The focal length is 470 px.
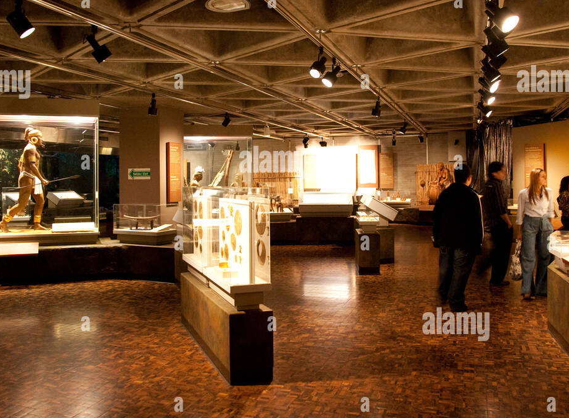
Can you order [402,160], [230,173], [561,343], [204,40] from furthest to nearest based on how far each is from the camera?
[402,160], [230,173], [204,40], [561,343]

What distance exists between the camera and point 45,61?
640cm

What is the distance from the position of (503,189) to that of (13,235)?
783cm

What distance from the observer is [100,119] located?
1245 cm

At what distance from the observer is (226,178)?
36.9 ft

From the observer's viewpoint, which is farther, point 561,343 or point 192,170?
point 192,170

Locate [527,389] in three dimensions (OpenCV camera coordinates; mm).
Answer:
(1841, 1370, 3677)

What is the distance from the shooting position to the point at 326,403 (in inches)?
135

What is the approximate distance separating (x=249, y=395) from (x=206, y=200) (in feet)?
6.32

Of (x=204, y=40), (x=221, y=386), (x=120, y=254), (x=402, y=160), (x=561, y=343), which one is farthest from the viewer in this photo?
(x=402, y=160)

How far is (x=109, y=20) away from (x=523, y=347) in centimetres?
528

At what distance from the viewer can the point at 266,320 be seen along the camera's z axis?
3757 millimetres

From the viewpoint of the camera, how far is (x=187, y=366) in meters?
4.16

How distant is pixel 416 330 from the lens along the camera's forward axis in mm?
5136

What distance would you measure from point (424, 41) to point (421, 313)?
3.49m

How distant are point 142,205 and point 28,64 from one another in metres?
2.88

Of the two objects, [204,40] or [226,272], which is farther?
[204,40]

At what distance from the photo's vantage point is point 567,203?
7472mm

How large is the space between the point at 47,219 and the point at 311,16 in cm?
632

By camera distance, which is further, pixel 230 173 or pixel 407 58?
pixel 230 173

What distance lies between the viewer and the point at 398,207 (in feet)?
58.0

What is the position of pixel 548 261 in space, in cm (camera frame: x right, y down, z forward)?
(355, 70, 645)

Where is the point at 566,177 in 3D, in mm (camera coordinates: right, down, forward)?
(4173, -475, 7056)
